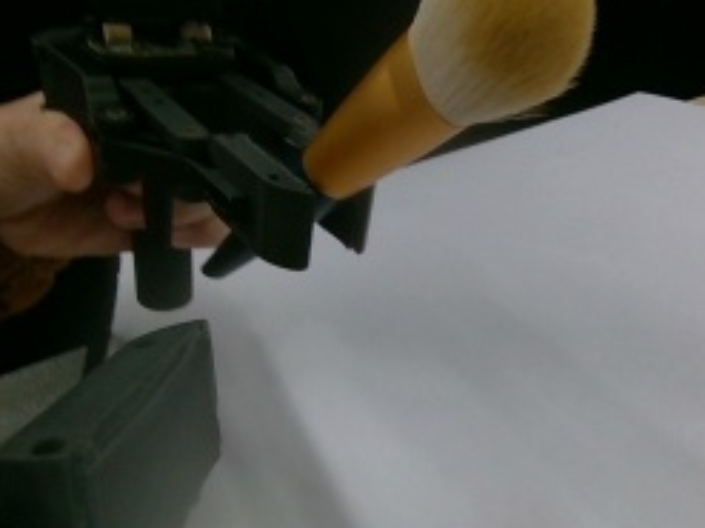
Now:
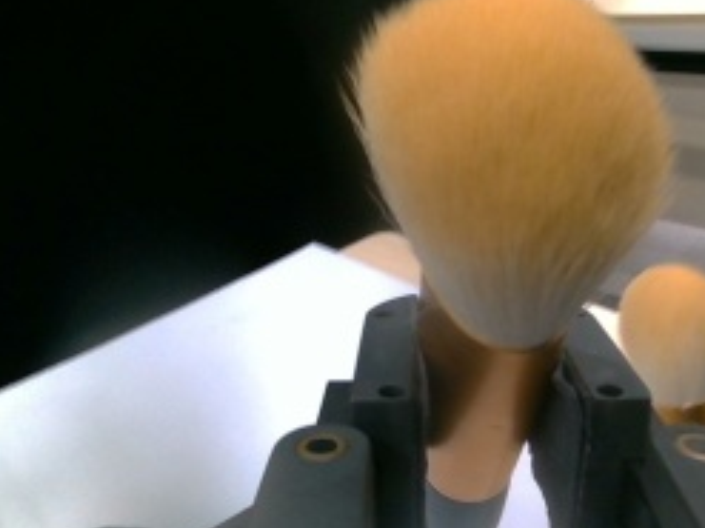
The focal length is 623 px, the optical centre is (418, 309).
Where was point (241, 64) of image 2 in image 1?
out of view
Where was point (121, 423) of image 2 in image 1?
[444, 231]
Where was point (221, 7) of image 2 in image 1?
out of view
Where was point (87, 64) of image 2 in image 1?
out of view
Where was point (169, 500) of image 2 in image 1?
[523, 308]
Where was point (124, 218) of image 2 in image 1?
hidden
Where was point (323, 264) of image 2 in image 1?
[661, 109]
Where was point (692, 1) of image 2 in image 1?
out of view
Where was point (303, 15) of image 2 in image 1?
out of view
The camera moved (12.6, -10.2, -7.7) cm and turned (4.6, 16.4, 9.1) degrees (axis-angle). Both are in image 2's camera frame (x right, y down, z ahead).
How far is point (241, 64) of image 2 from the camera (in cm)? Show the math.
Same point in image 1: out of view, so can't triangulate
Estimated depth ≈ 132.3 cm
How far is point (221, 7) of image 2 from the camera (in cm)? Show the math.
Same point in image 1: out of view, so can't triangulate
Estimated depth ≈ 127.0 cm
